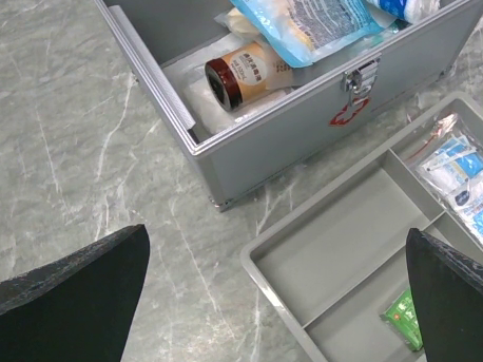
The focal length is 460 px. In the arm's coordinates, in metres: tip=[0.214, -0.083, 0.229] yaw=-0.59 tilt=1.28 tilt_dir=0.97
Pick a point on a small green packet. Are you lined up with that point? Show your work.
Small green packet: at (399, 316)
Going straight down, the gripper lands at: (276, 309)
Offset right in the picture ≈ 0.090 m
Offset up in the picture ≈ -0.002 m
Picture right, in the arm's axes = (cos(yaw), sin(yaw)) = (cos(-0.59), sin(-0.59)) = (0.831, -0.556)
Picture up, in the arm's axes = (-sin(yaw), cos(yaw)) = (0.556, 0.831)
Move = offset right · picture right + offset up · picture up = 0.090 · (0.831, -0.556) + (-0.002) · (0.556, 0.831) = (0.074, -0.052) m
Target = tip + move = (0.214, -0.083) + (0.074, -0.052) = (0.288, -0.135) m
Distance to move = √(0.074² + (-0.052)²) = 0.090 m
Lined up (within 0.02 m)? 0.090 ≥ 0.02, so no
